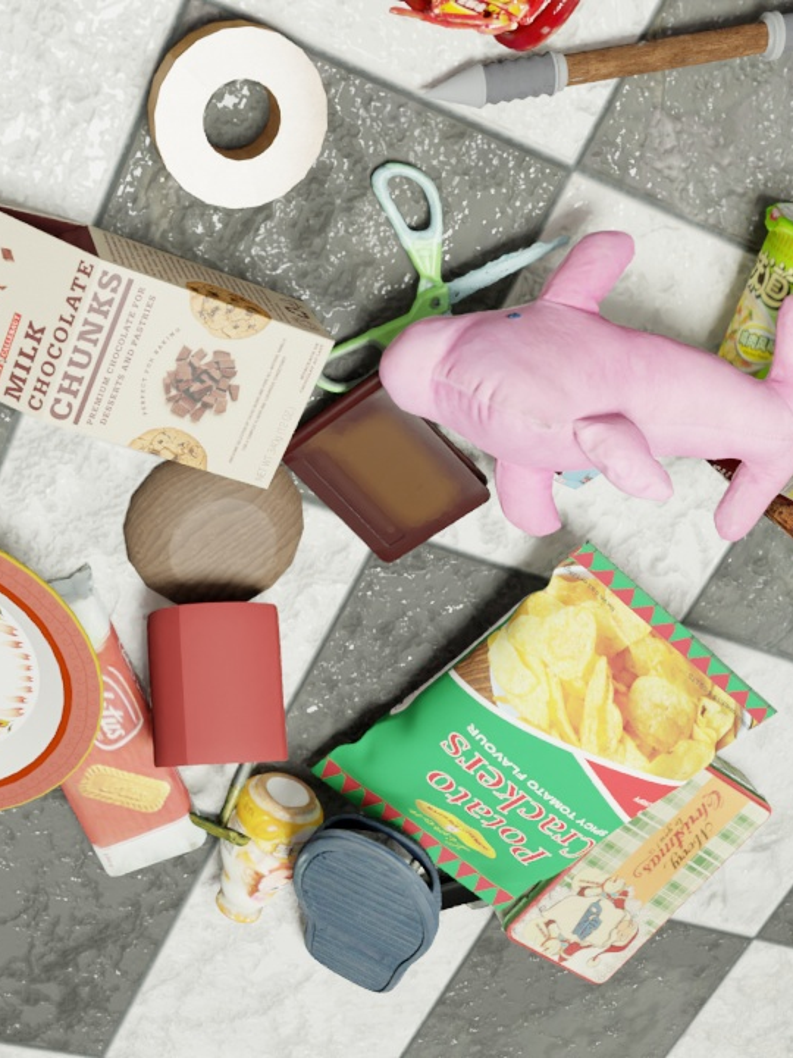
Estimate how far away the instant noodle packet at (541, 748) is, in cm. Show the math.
Edge pixels: (414, 840), (679, 622)
Actual size ≈ 23.7 cm
Size in pixels = √((679 - 414)² + (840 - 622)²) = 343 px
Focal length ≈ 1350 px
Depth = focal length × actual size / size in pixels = 1350 × 23.7 / 343 = 93.3 cm
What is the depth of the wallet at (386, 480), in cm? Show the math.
Edge pixels: (327, 404), (453, 524)
Actual size ≈ 10.8 cm
Size in pixels = √((453 - 327)² + (524 - 404)²) = 174 px
Depth = focal length × actual size / size in pixels = 1350 × 10.8 / 174 = 83.8 cm
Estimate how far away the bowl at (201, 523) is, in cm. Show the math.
Edge pixels: (122, 530), (303, 530)
Actual size ≈ 11.3 cm
Size in pixels = 303 - 122 = 181 px
Depth = focal length × actual size / size in pixels = 1350 × 11.3 / 181 = 84.3 cm
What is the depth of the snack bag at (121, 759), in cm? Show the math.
Edge pixels: (54, 579), (174, 857)
Actual size ≈ 20.1 cm
Size in pixels = √((174 - 54)² + (857 - 579)²) = 303 px
Depth = focal length × actual size / size in pixels = 1350 × 20.1 / 303 = 89.6 cm
